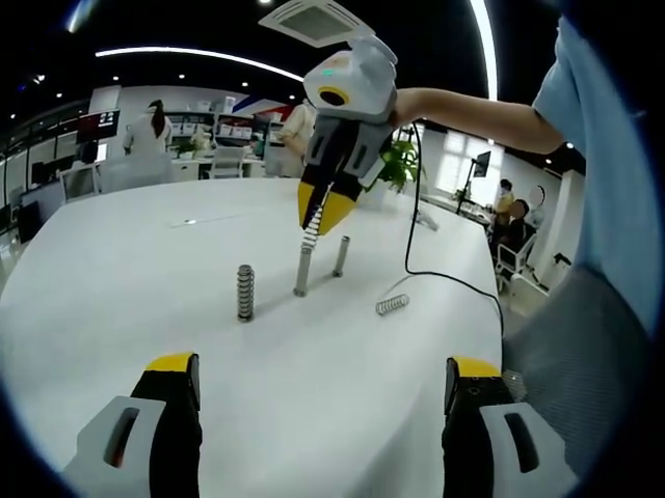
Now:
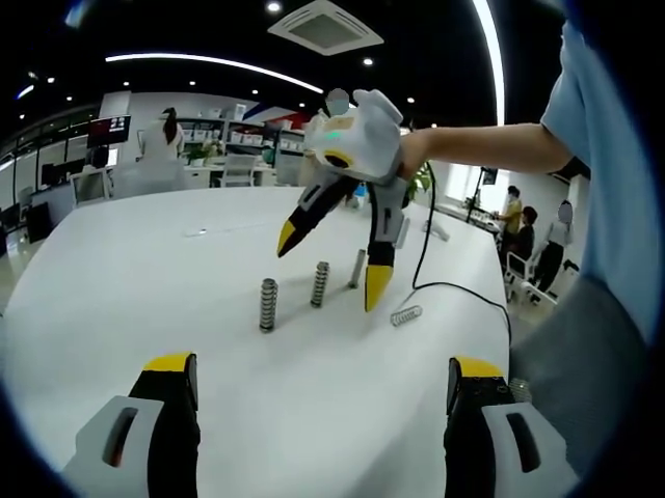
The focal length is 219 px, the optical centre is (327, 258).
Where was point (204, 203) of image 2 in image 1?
[192, 194]
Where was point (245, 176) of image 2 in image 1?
[234, 169]
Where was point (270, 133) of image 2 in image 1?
[259, 125]
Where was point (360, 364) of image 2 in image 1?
[344, 355]
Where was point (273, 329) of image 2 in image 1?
[252, 318]
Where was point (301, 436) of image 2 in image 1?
[282, 431]
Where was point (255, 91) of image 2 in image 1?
[244, 84]
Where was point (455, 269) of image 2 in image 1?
[445, 259]
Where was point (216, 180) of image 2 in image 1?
[205, 172]
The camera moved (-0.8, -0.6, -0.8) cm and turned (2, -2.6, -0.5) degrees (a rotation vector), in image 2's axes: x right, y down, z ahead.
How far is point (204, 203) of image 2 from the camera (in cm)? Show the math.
Match in image 1: (192, 194)
Lens distortion: too large to triangulate
Estimated depth ~ 64.5 cm
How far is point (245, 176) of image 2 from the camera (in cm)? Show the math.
Match in image 1: (234, 169)
Lens distortion: too large to triangulate
Estimated depth ~ 282.6 cm
